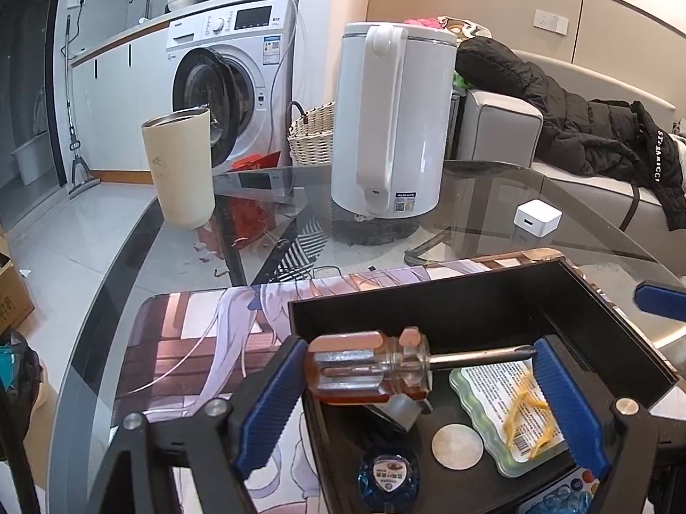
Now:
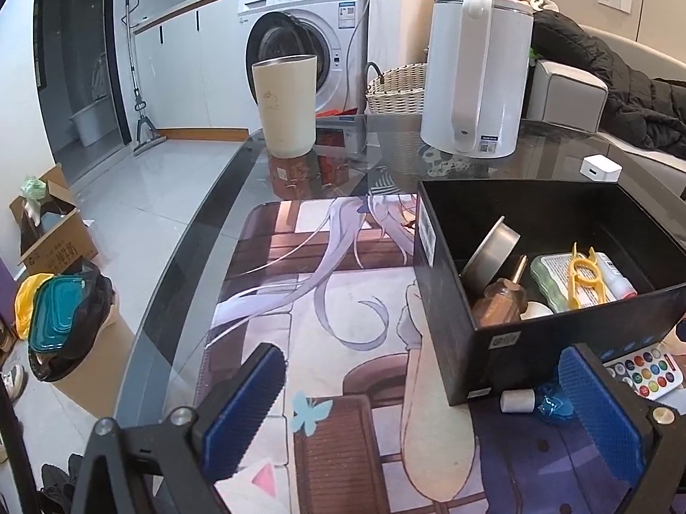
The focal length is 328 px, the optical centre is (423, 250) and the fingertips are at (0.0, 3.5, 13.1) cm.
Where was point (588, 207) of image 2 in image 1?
[519, 290]
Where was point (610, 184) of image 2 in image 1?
[547, 258]
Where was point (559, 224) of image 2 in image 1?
[482, 318]
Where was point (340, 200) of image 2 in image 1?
[231, 291]
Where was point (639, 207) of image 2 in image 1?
[583, 288]
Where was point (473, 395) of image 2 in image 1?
out of view
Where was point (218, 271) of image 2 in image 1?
[112, 384]
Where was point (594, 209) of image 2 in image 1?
[528, 290]
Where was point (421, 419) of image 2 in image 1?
out of view
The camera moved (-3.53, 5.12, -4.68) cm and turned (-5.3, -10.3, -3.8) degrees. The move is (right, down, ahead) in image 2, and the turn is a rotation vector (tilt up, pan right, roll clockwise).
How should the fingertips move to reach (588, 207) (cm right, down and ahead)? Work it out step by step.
Same point in image 1: (519, 290)
Lens distortion: too large to triangulate
Depth by eye ≈ 24.4 cm
Right of the camera ≈ 13.6 cm
Down from the camera ≈ -3.6 cm
From the fingertips = (right, down, depth) - fingertips = (13.6, -3.6, 24.4) - (0.0, 3.5, 13.1) = (13.6, -7.1, 11.3) cm
If I closed now, would that point be between the fingertips? no
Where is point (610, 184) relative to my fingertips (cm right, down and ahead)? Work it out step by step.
Same point in image 1: (547, 258)
Lens distortion: too large to triangulate
Depth by eye ≈ 23.5 cm
Right of the camera ≈ 15.5 cm
Down from the camera ≈ -5.4 cm
From the fingertips = (right, down, depth) - fingertips = (15.5, -5.4, 23.5) - (0.0, 3.5, 13.1) = (15.5, -8.9, 10.4) cm
If I closed now, would that point be between the fingertips? no
